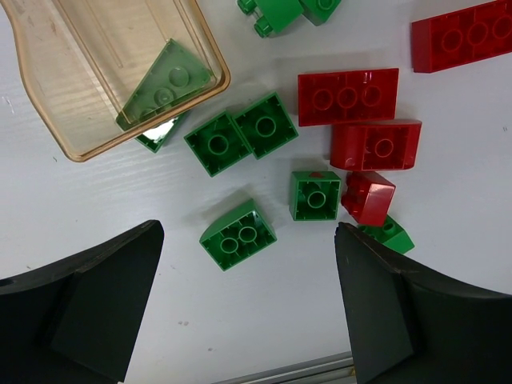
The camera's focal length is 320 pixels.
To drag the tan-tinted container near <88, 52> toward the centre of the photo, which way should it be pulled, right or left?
right

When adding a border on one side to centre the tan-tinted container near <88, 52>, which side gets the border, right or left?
left

